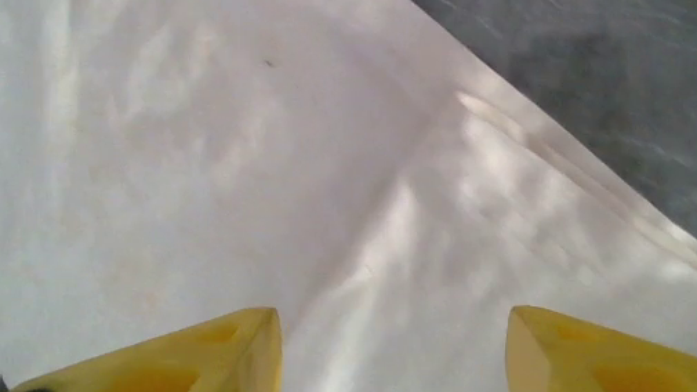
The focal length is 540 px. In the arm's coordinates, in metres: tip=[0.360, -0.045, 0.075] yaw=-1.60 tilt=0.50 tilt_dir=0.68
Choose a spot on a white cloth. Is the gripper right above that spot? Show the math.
White cloth: at (207, 122)
Going straight down, the gripper lands at: (465, 237)
Error right in the image ≈ -0.082 m
Error up in the image ≈ 0.031 m
Image right, in the arm's axes = (cos(yaw), sin(yaw)) = (cos(-1.60), sin(-1.60)) = (-0.029, -1.000)
Image up, in the arm's axes = (-sin(yaw), cos(yaw)) = (1.000, -0.029)
Move = error right × image right + error up × image up = -0.082 × (-0.029, -1.000) + 0.031 × (1.000, -0.029) = (0.033, 0.081) m
Target = tip + move = (0.360, -0.045) + (0.033, 0.081) = (0.393, 0.036) m
Length of the move = √(0.033² + 0.081²) = 0.087 m
Lined up (within 0.02 m)? 0.087 ≥ 0.02, so no
